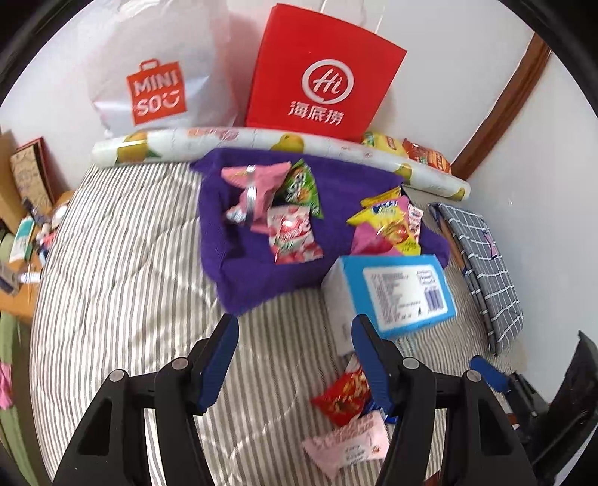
What's the depth of the purple basket located at <239, 277> in this frame? Roughly is fine. Answer: The purple basket located at <239, 277> sits about 21 centimeters away.
Could you estimate how far the pale pink packet located at <351, 441> is from the camera? Roughly is fine. Answer: 16 centimeters or so.
How much distance separates the camera from the fruit-print roll located at <262, 140>? Roughly is fine. Answer: Close to 31 centimeters.
For this image, determine the depth of the blue box located at <404, 295>. Roughly is fine. Answer: Maybe 22 centimeters.
